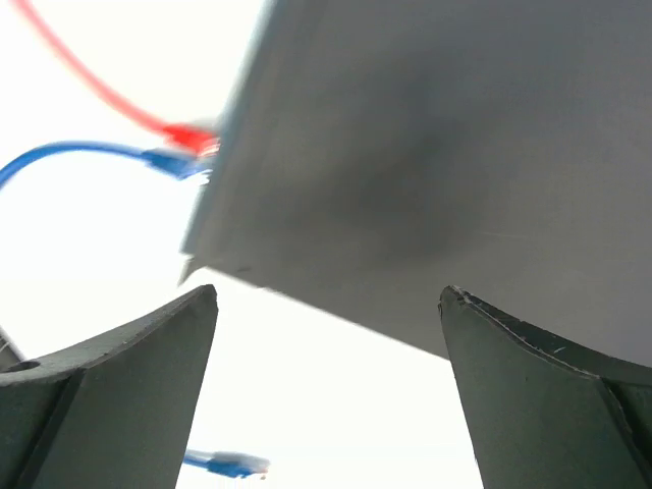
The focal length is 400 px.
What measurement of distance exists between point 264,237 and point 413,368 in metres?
0.142

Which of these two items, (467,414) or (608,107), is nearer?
(467,414)

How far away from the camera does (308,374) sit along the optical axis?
0.895ft

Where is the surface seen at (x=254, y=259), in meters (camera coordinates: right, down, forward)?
(-0.040, 0.006, 0.207)

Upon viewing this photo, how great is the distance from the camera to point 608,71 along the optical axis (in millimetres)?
189

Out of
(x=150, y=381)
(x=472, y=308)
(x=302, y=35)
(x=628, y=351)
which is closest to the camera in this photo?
(x=150, y=381)

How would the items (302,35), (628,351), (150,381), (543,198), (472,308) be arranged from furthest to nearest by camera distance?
(628,351), (543,198), (302,35), (472,308), (150,381)

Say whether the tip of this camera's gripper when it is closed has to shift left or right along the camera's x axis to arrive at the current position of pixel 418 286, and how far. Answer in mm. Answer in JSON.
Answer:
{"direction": "right", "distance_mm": 48}

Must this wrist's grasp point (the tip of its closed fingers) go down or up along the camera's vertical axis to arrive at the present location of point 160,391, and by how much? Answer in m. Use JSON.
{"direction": "down", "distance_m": 0.020}

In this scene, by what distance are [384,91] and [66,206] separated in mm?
202

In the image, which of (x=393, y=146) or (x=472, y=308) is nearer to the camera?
(x=472, y=308)

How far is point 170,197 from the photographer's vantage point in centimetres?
24.2

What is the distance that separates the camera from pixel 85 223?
0.245 m

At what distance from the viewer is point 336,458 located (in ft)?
0.956

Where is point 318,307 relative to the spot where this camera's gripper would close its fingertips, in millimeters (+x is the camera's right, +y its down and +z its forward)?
(-5, 15, 65)

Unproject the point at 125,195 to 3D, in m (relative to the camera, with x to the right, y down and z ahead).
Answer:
(-0.125, -0.032, 0.241)

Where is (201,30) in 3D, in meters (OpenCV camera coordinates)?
(-0.072, -0.121, 0.219)

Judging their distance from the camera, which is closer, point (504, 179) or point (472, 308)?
point (472, 308)

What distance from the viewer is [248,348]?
0.268 metres

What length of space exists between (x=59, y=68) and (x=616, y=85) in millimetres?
295

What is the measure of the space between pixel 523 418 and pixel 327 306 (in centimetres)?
13.5

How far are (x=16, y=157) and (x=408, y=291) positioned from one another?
0.796 feet

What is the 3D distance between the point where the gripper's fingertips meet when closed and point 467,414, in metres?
0.062

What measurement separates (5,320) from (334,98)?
25.8 centimetres

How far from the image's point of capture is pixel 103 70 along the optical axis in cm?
22.3

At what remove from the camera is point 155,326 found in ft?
0.331

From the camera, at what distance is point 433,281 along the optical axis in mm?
213
